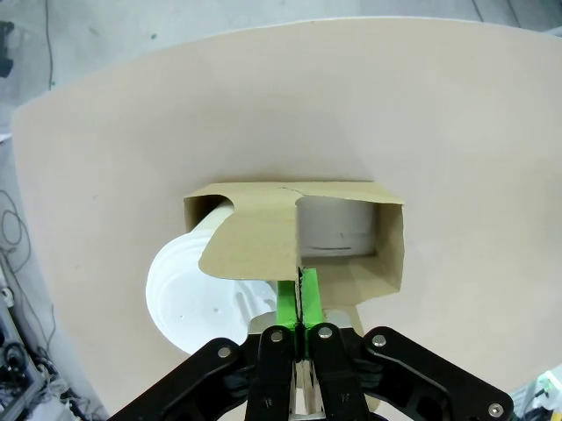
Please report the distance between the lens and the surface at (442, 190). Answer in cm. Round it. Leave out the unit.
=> 34
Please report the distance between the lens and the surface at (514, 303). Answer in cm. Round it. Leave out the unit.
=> 37
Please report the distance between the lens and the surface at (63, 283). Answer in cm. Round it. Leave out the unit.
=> 36
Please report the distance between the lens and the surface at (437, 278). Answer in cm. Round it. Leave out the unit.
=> 36
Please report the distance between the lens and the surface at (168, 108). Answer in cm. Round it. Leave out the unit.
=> 32
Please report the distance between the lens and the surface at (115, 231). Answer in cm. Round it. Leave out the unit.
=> 34
